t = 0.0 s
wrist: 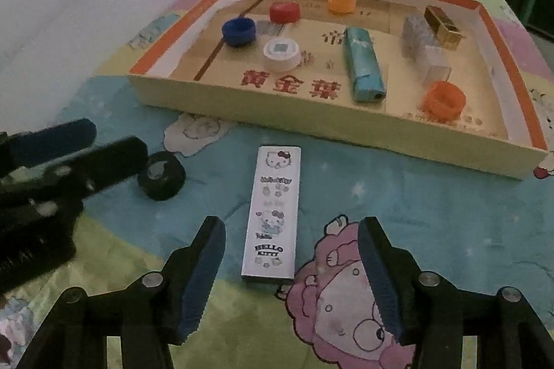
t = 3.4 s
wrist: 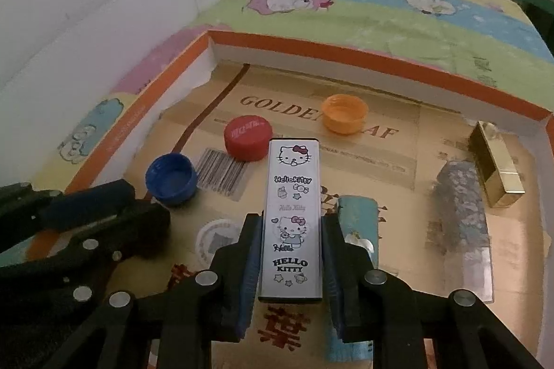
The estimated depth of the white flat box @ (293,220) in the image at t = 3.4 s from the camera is 11.9 cm.
